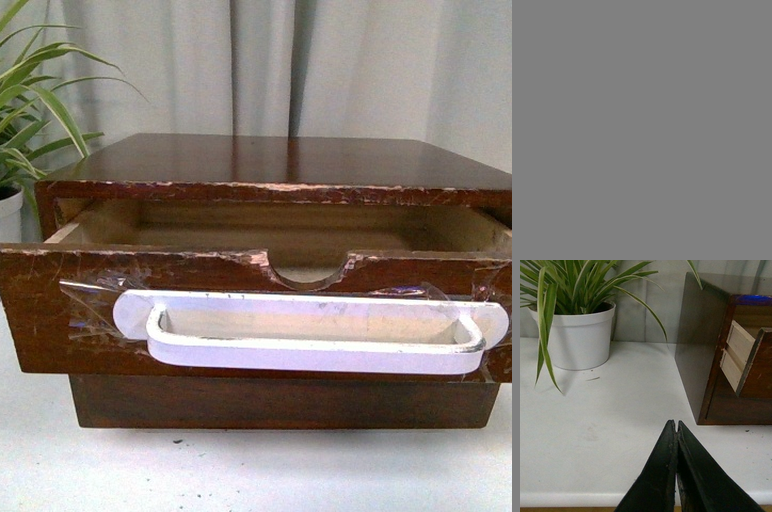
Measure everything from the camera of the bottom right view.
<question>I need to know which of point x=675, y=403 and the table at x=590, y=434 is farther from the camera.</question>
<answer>point x=675, y=403</answer>
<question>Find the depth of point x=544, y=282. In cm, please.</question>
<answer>37.7 cm</answer>
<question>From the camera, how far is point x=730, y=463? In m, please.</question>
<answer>0.289 m</answer>
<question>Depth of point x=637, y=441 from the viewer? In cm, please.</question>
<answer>31.6 cm</answer>
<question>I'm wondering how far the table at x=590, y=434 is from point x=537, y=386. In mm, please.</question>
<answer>178 mm</answer>
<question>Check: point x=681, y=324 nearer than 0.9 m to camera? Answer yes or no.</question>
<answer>yes</answer>
